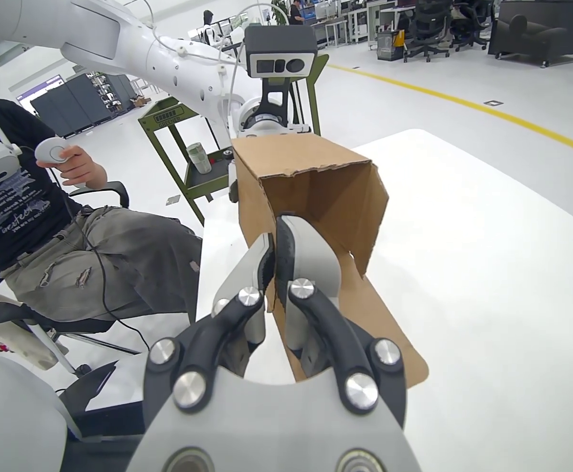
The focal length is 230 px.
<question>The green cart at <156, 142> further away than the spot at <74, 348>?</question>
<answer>no</answer>
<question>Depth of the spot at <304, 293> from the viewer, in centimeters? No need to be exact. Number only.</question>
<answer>8</answer>
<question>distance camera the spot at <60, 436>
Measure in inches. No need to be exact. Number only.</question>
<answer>10</answer>
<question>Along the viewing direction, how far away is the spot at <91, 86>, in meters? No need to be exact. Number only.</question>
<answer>3.30</answer>
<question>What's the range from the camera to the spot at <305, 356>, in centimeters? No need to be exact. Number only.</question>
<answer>9</answer>
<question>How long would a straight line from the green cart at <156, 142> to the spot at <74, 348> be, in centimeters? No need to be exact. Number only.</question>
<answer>108</answer>
